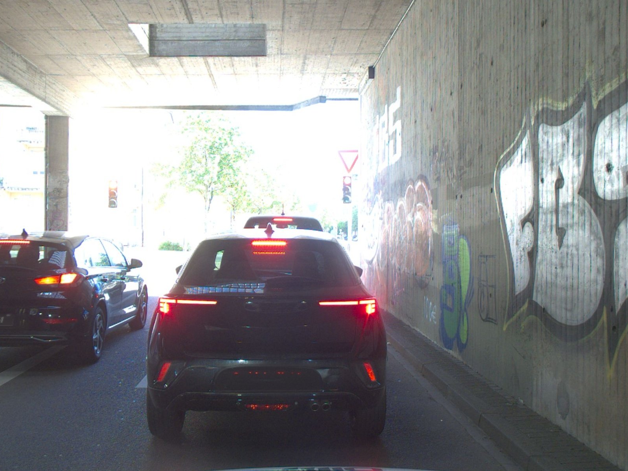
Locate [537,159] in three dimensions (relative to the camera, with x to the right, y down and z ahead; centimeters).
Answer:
(187, -61, 535)

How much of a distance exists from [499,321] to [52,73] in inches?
439

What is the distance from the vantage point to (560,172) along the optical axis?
499 centimetres

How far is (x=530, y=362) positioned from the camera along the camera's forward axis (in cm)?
553

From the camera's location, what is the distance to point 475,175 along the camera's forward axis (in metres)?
6.99

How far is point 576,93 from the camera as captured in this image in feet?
15.5

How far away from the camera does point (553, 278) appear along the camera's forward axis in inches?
200

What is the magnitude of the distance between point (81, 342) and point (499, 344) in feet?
14.2

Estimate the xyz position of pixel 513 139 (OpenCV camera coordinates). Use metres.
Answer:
(1.85, -0.85, 5.91)

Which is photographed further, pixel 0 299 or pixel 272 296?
pixel 0 299

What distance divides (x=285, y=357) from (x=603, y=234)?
2.28m

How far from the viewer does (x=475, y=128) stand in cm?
700

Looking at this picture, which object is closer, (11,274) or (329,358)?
(329,358)

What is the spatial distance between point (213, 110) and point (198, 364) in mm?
13906

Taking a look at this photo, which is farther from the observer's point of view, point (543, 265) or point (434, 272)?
point (434, 272)

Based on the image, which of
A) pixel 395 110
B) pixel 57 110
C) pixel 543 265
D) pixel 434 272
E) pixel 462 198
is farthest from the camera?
pixel 57 110

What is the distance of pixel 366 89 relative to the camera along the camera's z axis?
1458cm

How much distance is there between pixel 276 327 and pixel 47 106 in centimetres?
1158

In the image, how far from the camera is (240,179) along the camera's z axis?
58.1 m

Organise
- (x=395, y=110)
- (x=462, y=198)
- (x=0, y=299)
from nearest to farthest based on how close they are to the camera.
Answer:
(x=0, y=299) < (x=462, y=198) < (x=395, y=110)

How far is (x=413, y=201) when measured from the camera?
10.0 meters

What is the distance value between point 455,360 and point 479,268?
1.14 m

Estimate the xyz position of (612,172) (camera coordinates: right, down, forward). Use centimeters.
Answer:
(196, -39, 422)
